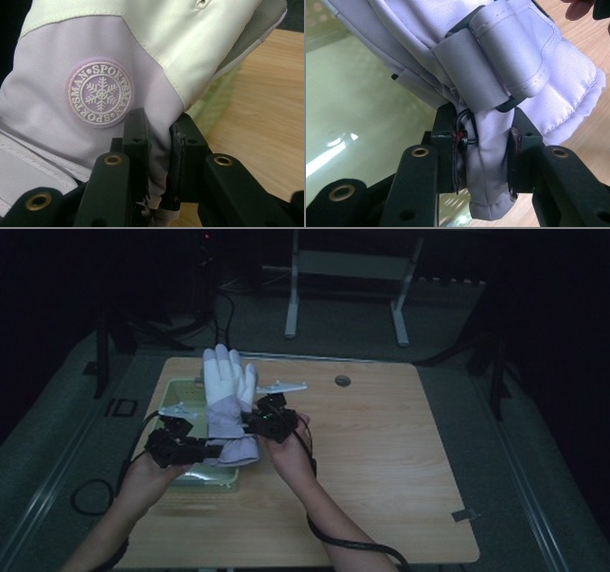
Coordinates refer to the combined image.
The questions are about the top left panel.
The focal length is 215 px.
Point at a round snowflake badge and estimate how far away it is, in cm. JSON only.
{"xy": [99, 92], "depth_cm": 9.1}
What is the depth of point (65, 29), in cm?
8.6
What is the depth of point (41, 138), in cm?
9.2
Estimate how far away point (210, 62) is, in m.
0.090
